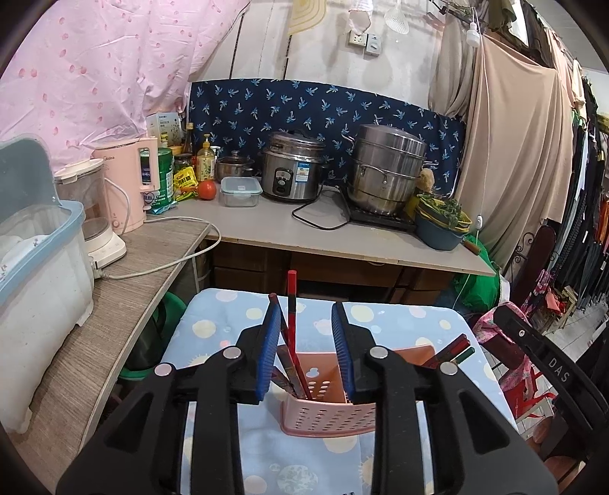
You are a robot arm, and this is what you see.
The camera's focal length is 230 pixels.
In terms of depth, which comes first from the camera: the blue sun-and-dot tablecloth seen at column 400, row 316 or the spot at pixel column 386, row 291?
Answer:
the blue sun-and-dot tablecloth seen at column 400, row 316
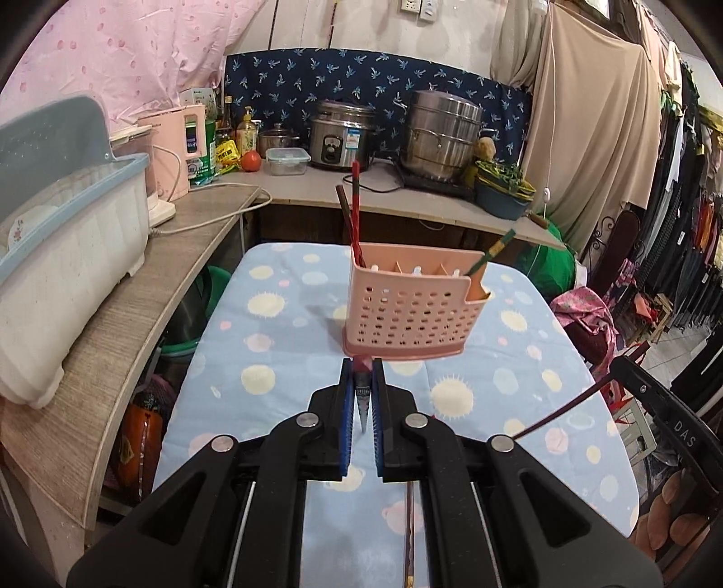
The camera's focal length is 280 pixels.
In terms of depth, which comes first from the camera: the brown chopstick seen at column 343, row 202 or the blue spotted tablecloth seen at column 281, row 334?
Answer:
the brown chopstick
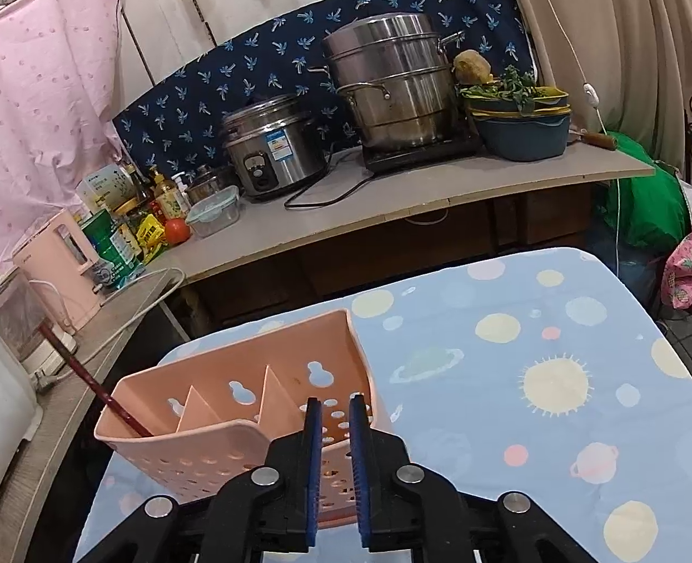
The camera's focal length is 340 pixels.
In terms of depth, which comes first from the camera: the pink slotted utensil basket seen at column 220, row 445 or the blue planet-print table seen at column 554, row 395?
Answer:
the pink slotted utensil basket
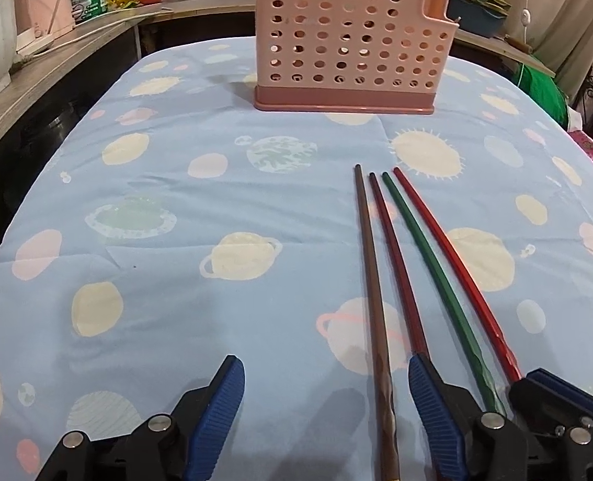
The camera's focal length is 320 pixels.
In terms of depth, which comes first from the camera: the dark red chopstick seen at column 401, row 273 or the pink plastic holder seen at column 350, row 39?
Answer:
the dark red chopstick
